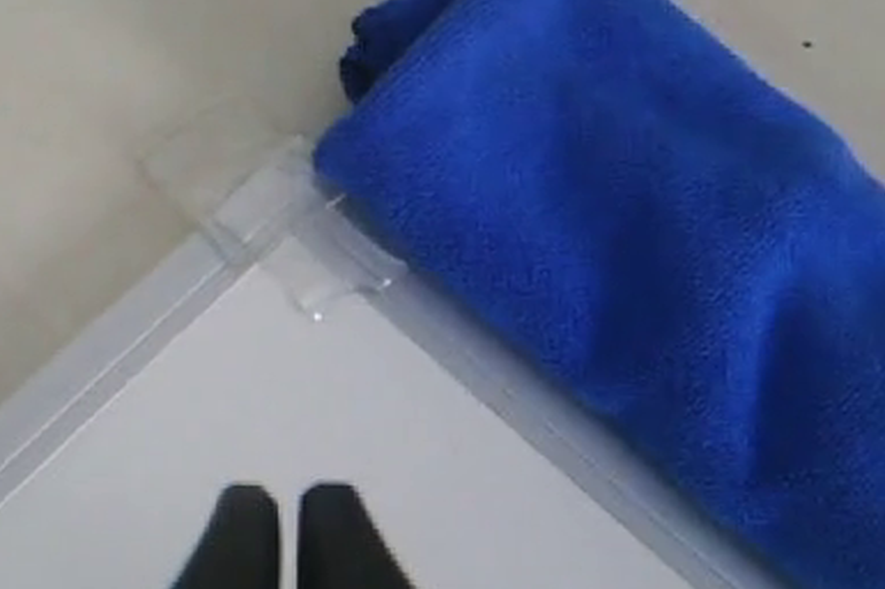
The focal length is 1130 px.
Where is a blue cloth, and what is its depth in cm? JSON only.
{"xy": [824, 366], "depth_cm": 19.6}
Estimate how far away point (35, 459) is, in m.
0.211
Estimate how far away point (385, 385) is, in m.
0.223
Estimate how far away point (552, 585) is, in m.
0.210
